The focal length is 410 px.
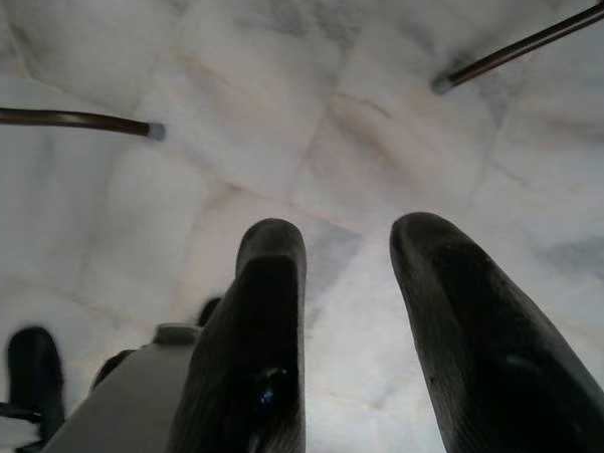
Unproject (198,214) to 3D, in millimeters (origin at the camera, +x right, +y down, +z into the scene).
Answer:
(-161, -19, 631)

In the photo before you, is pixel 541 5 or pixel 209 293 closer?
pixel 209 293

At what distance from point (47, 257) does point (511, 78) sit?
80.5 centimetres

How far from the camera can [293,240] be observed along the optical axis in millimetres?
96

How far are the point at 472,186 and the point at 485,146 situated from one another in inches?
2.85

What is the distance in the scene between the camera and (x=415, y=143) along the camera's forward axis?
664mm

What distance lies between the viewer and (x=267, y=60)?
2.129ft

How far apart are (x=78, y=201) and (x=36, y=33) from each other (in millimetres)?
270

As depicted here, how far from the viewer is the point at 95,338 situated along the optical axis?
0.61 metres

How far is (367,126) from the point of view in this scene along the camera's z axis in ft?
2.16

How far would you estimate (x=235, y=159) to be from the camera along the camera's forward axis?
640mm

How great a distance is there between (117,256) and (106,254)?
0.02 metres

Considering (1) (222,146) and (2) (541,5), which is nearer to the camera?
(1) (222,146)

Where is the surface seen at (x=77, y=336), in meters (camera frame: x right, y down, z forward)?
(-0.338, 0.167, 0.609)

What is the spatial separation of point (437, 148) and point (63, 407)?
704 mm

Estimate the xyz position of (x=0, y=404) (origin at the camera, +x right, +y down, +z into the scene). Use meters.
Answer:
(-0.441, 0.260, 0.594)

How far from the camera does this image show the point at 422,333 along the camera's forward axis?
82 mm

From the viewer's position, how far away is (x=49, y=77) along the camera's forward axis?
24.37 inches

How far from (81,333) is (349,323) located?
408mm

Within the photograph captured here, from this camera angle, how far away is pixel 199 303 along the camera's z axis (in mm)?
625
